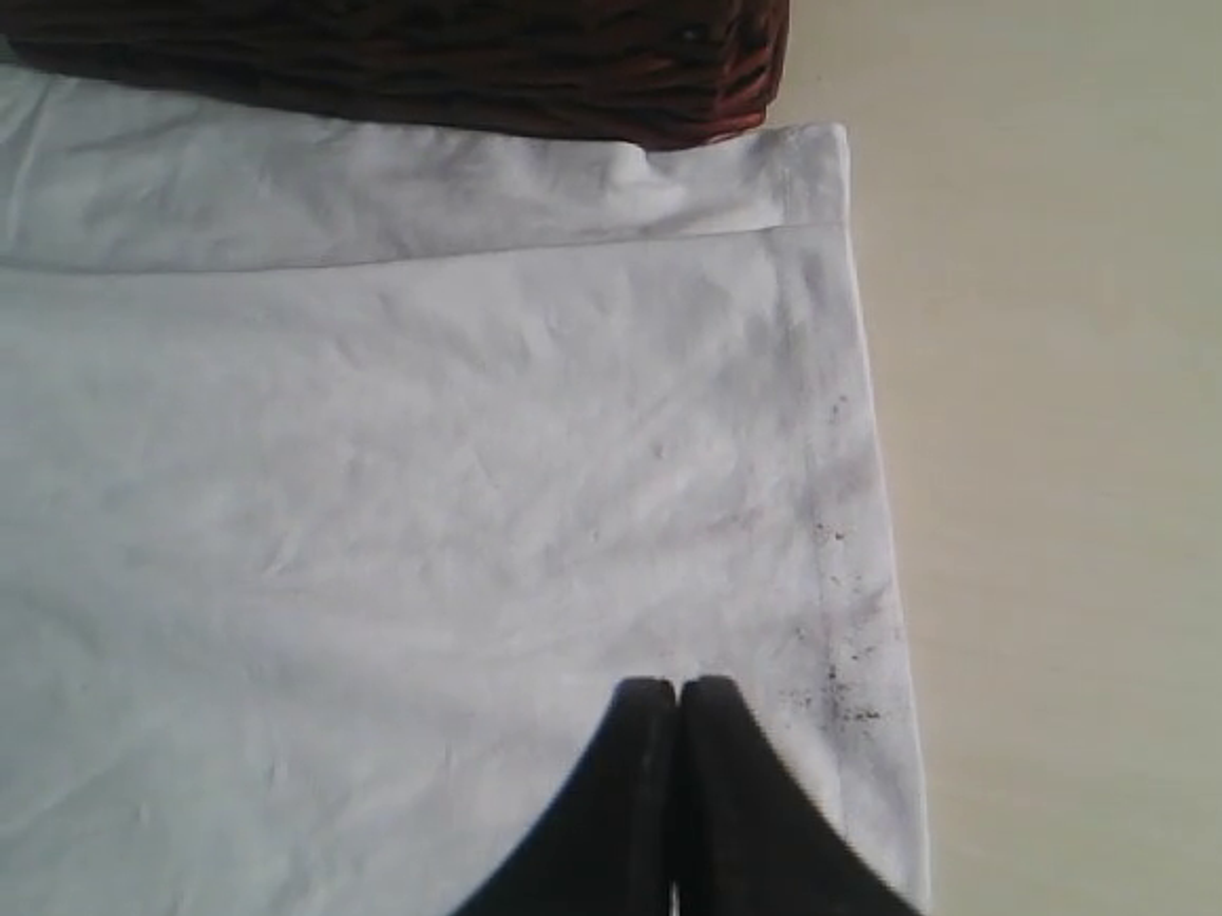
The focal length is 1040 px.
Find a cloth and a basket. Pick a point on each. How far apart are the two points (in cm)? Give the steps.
Cloth: pixel (414, 433), depth ≈ 29.6 cm
Basket: pixel (644, 72), depth ≈ 30.6 cm
Offset across the image ≈ 12.4 cm
Depth offset = 30.6 − 29.6 = 1.0 cm
Distance = √(offset across the image² + depth offset²) = √(12.4² + 1.0²) = 12.4 cm
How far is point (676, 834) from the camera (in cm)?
9.8
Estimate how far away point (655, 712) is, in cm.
10.5
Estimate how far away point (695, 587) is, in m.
0.272
